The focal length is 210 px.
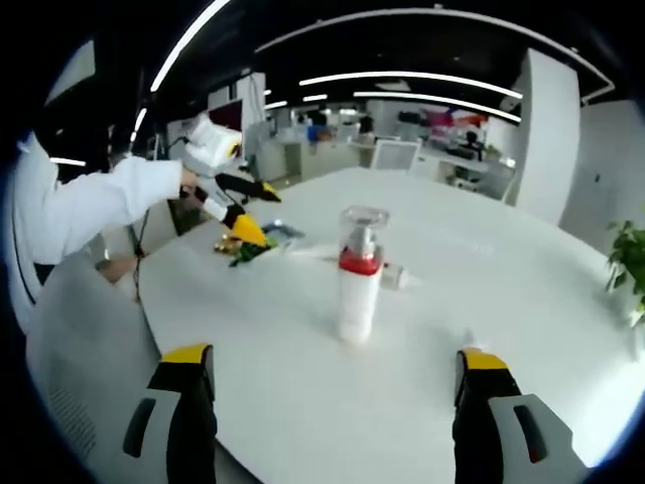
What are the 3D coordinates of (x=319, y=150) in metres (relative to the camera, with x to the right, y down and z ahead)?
(-0.215, -1.402, 2.720)

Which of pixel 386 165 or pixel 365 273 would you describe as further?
pixel 386 165

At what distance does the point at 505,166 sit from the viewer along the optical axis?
1.475 meters

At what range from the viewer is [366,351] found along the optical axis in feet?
0.794

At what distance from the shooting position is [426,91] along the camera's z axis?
10.331ft

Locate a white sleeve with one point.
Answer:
(92, 202)

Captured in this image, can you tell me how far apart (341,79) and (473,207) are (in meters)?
4.531

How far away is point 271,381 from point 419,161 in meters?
2.439

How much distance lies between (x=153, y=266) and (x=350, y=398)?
19.96 inches

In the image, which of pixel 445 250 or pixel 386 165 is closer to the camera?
pixel 445 250

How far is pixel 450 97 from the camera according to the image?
10.016ft

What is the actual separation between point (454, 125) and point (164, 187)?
4.750 m

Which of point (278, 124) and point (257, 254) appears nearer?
point (257, 254)

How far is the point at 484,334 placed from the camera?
0.800 ft

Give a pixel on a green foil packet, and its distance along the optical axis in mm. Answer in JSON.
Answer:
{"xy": [250, 252], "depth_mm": 417}

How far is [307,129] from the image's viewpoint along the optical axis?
2.813m

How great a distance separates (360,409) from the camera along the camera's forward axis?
178 mm

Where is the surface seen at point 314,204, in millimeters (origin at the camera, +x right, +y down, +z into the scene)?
(-64, -149, 652)

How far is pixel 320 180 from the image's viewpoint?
2.954ft
